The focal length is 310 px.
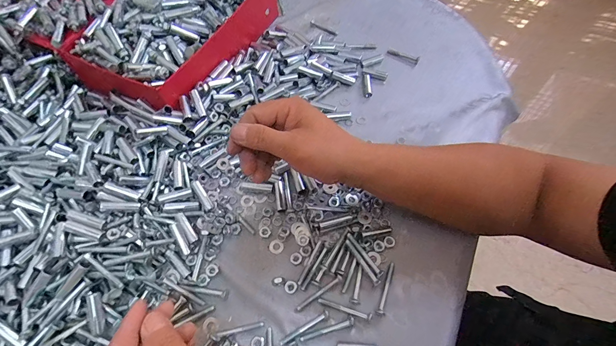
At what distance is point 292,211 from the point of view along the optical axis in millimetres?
375

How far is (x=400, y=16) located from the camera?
1.841 feet

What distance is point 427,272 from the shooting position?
1.123ft

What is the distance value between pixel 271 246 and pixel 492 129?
35.4cm

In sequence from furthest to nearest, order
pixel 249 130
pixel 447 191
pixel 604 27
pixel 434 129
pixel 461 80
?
pixel 604 27
pixel 461 80
pixel 434 129
pixel 447 191
pixel 249 130

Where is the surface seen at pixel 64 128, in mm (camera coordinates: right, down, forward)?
(-333, -61, 427)

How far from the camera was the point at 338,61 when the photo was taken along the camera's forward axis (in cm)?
50.8

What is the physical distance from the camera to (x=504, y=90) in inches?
18.61

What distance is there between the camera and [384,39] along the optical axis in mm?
534

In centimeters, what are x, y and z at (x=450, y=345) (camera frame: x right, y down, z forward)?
(14.1, 17.0, 30.8)

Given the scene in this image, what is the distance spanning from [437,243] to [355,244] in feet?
0.322

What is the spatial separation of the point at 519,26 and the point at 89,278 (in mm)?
2264

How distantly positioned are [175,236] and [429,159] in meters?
0.288

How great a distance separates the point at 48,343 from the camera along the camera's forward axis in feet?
0.987

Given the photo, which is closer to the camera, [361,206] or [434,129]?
[361,206]

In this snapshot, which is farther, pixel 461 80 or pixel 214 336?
pixel 461 80

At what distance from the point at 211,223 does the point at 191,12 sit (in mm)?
312

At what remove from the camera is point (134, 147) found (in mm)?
395

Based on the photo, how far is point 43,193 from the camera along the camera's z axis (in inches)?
14.77

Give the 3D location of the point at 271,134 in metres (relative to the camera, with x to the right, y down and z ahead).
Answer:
(-0.034, -0.036, 0.287)

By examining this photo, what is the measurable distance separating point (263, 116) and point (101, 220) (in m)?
0.213

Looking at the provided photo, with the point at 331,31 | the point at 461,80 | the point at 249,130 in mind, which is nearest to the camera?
the point at 249,130

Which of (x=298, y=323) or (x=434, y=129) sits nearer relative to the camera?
(x=298, y=323)
